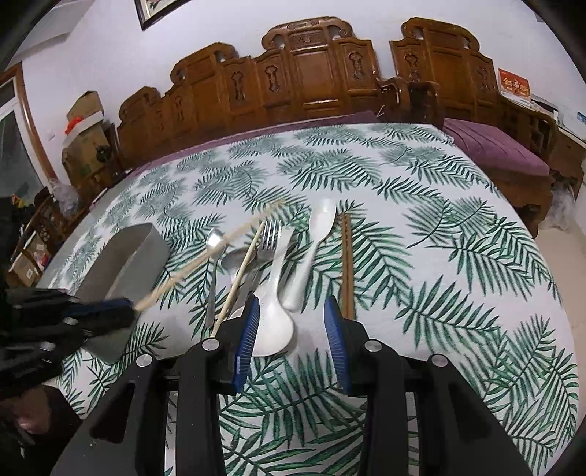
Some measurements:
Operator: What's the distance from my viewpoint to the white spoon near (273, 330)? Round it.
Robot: Approximately 19 centimetres
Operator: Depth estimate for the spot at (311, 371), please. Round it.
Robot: Approximately 16 centimetres
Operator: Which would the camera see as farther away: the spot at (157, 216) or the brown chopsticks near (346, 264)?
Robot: The spot at (157, 216)
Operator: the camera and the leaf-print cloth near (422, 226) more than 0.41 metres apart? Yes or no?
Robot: No
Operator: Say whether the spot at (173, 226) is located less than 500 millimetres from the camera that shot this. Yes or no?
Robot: Yes
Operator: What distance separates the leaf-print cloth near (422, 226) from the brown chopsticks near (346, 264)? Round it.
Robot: Approximately 11 centimetres
